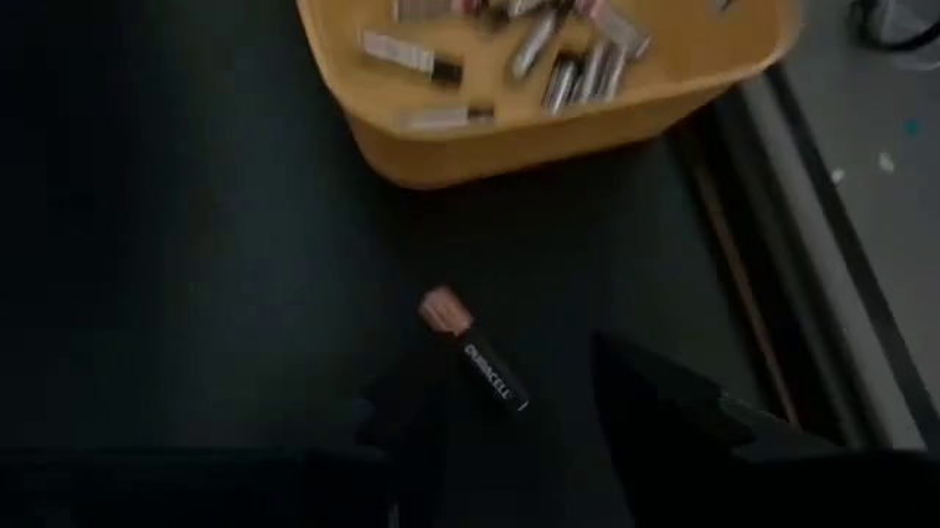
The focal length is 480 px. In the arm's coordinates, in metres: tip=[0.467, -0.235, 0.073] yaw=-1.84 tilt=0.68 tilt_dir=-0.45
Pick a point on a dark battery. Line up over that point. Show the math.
Dark battery: pixel (475, 354)
Spot straight below the gripper: (476, 375)
Error right in the picture ≈ 0.000 m
Error up in the picture ≈ 0.008 m
Picture right, in the arm's axes = (cos(yaw), sin(yaw)) = (cos(-1.84), sin(-1.84)) = (-0.266, -0.964)
Picture up, in the arm's axes = (-sin(yaw), cos(yaw)) = (0.964, -0.266)
Move = error right × picture right + error up × picture up = 0.000 × (-0.266, -0.964) + 0.008 × (0.964, -0.266) = (0.008, -0.002) m
New position = tip + move = (0.467, -0.235) + (0.008, -0.002) = (0.475, -0.237) m
Distance to move = √(0.008² + (-0.002)²) = 0.008 m
Lined up before the move (within 0.02 m)? 0.008 < 0.02, so yes
